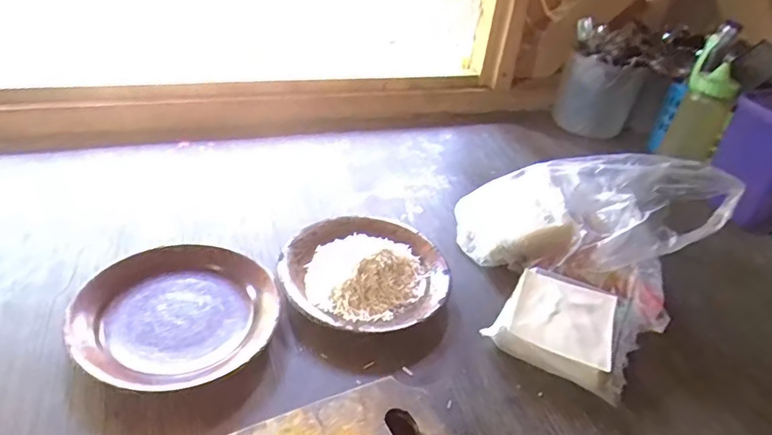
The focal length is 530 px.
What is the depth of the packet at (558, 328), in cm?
56.3
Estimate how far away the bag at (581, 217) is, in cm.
64.8
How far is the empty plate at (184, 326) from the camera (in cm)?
52.2
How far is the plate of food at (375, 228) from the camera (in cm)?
59.8
